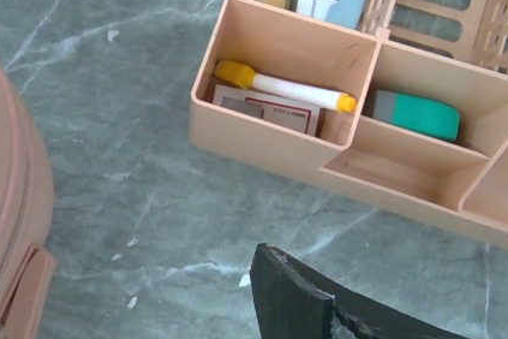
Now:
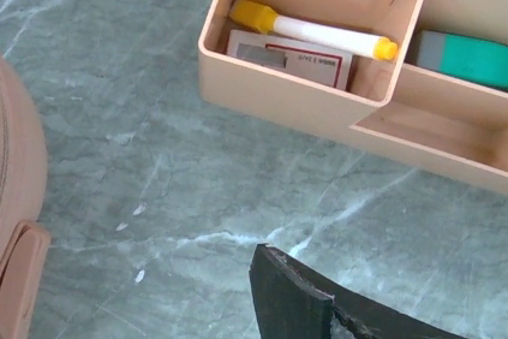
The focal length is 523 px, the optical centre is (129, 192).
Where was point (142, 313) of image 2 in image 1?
[134, 336]
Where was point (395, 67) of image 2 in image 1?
[354, 118]
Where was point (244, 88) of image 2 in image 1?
[228, 133]
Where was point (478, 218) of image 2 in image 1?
[431, 252]
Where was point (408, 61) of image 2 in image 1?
[365, 114]
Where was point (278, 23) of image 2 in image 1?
[256, 80]
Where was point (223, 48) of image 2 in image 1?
[210, 99]
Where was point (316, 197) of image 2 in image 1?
[290, 232]
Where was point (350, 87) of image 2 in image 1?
[318, 135]
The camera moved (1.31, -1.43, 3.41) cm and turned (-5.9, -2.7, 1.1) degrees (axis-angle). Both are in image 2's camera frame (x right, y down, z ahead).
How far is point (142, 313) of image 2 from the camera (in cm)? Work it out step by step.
In image 1: (134, 336)
Lens distortion: small
Without the rotation = (134, 336) rotated by (5.9, 2.7, -1.1) degrees = (161, 279)
Disparity in y = 279 − 313 = -34 px
Pixels from centre = 279 − 192 = 87 px
Depth = (focal length × move down − pixels from centre × move ahead) / disparity = (523 × (-1.43) − 87 × 3.41) / (-34) = (-747.89 − 296.67) / (-34) = -1044.56 / (-34) = 30.7 cm
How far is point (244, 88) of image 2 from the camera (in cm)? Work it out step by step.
In image 1: (228, 133)
Lens distortion: small
Without the rotation = (228, 133) rotated by (5.9, 2.7, -1.1) degrees = (254, 75)
Disparity in y = 75 − 88 = -13 px
Pixels from centre = 75 − 192 = -117 px
Depth = (focal length × move down − pixels from centre × move ahead) / disparity = (523 × (-1.43) − (-117) × 3.41) / (-13) = (-747.89 − (-398.97)) / (-13) = -348.92 / (-13) = 26.8 cm
